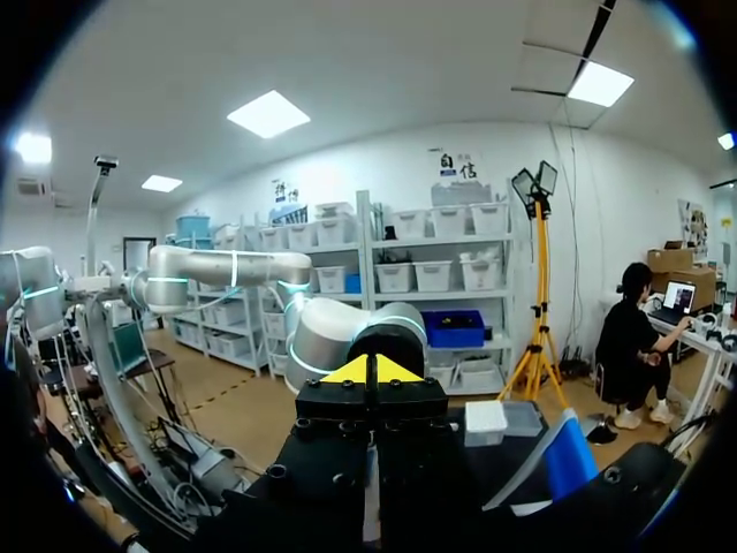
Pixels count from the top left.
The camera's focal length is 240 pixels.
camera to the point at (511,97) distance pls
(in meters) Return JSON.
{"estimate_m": 1.534}
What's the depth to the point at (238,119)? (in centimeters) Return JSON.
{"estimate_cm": 168.5}
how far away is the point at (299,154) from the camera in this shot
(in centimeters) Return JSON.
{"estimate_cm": 272.0}
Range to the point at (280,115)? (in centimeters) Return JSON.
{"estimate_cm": 180.5}
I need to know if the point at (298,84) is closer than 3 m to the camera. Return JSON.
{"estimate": true}
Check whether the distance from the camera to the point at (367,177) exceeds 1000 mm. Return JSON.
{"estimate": true}
